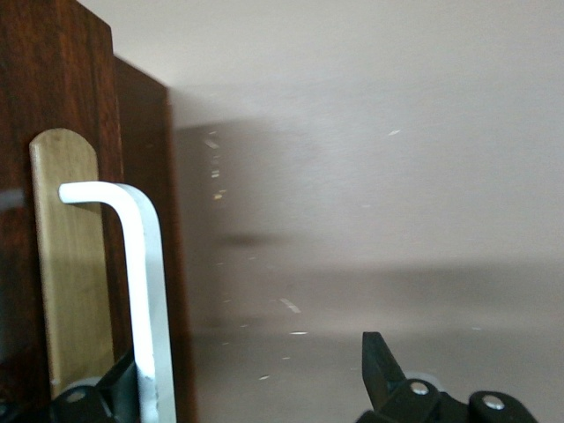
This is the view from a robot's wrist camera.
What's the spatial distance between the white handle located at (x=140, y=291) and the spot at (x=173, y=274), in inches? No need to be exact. 7 in
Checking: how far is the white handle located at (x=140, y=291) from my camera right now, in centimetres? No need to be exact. 12 cm
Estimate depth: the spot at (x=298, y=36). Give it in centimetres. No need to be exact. 25 cm
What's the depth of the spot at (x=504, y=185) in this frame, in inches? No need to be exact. 9 in
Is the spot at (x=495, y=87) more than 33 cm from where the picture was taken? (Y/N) N
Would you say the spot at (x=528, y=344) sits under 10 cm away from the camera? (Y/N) N
